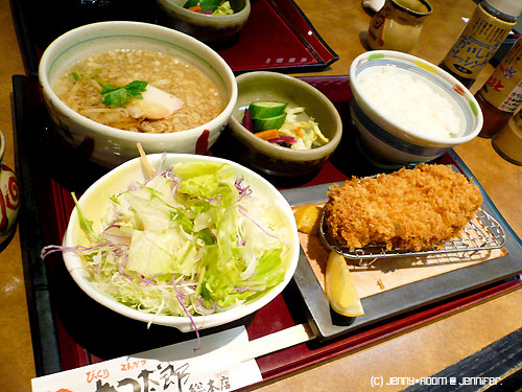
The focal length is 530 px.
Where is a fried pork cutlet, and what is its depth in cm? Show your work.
Position in the image: (402, 208)
Edges: (325, 216), (481, 198)
Size in pixels = sqrt((481 - 325)^2 + (216 - 198)^2) = 157 px
Actual size: about 12.1 cm
Distance = focal length * actual size / size in pixels = 530 * 12.1 / 157 = 40.8 cm
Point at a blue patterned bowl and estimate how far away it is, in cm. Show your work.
Position in the image: (395, 131)
Edges: (352, 98), (479, 129)
Size in pixels = sqrt((479 - 352)^2 + (129 - 98)^2) = 131 px
Actual size: about 11.7 cm
Distance = focal length * actual size / size in pixels = 530 * 11.7 / 131 = 47.3 cm
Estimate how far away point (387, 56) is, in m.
0.518
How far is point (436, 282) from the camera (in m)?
0.405
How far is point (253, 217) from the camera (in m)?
0.345
